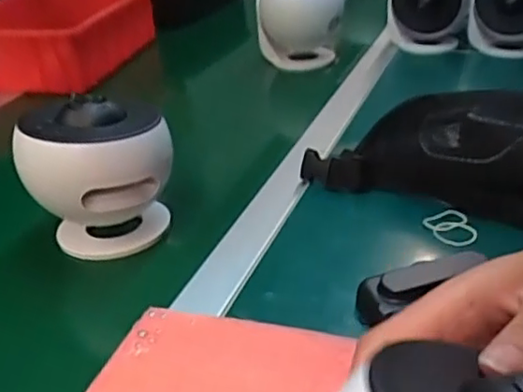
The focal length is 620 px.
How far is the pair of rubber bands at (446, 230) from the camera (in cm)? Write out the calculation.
Edges: (436, 213), (470, 246)
Actual size ≈ 4.0 cm
Size in pixels = √((470 - 436)² + (246 - 213)²) = 47 px
Depth = focal length · actual size / size in pixels = 620 · 4.0 / 47 = 52.8 cm
